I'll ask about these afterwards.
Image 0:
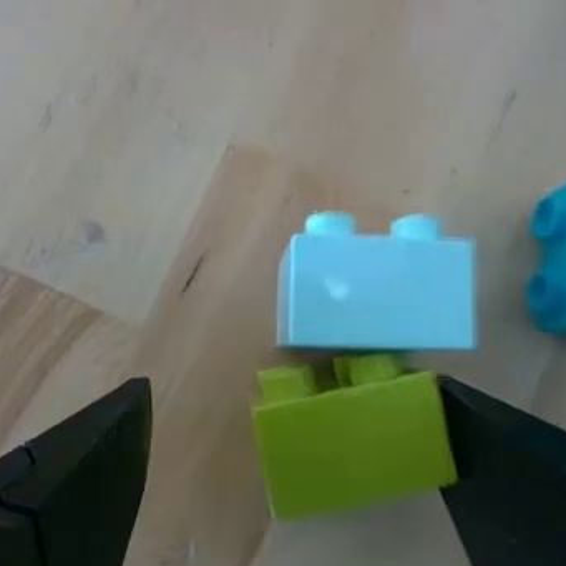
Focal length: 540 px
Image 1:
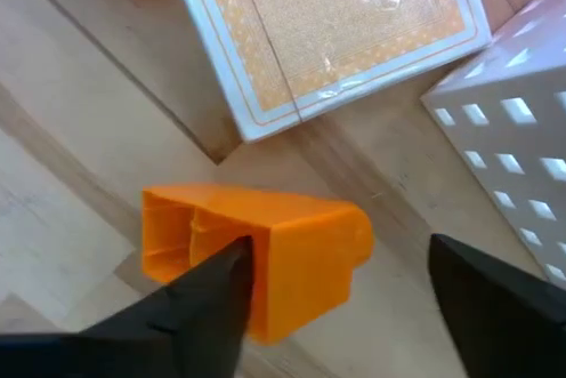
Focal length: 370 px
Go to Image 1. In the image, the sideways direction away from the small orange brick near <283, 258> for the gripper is right.
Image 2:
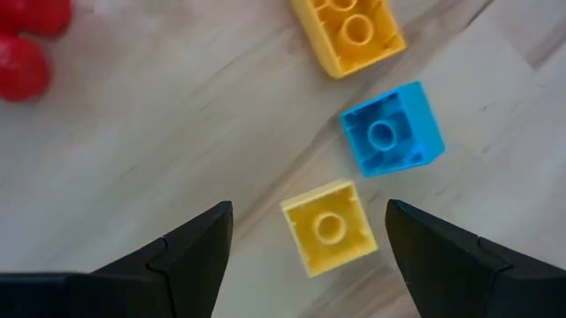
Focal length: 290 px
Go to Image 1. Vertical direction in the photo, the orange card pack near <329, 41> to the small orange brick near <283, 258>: down.
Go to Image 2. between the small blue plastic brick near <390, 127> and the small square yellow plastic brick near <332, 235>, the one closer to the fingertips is the small square yellow plastic brick.
